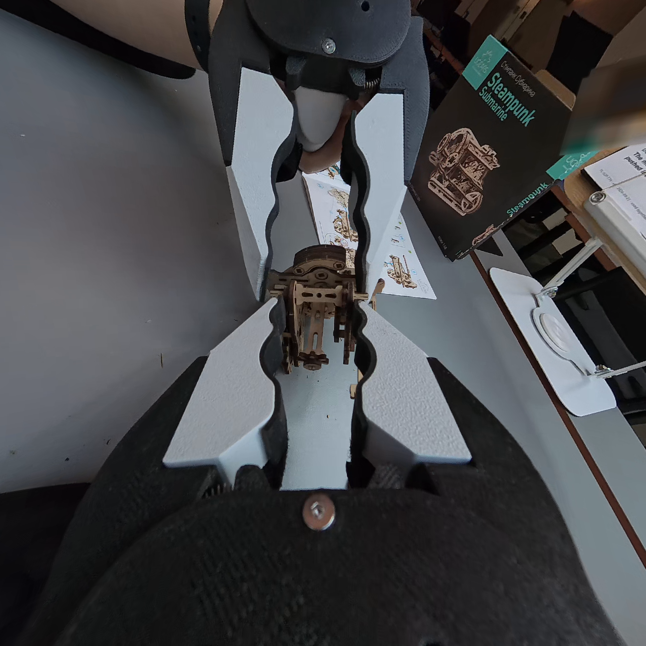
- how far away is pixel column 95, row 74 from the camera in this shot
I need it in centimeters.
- ~23.4 centimeters
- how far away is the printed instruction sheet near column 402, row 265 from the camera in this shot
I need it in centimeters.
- ~31.3 centimeters
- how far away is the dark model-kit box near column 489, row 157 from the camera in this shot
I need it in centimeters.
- ~31.8 centimeters
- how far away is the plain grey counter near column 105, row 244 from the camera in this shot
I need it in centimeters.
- ~16.9 centimeters
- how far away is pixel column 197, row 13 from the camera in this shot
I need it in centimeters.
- ~18.6 centimeters
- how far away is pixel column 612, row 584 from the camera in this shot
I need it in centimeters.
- ~22.6 centimeters
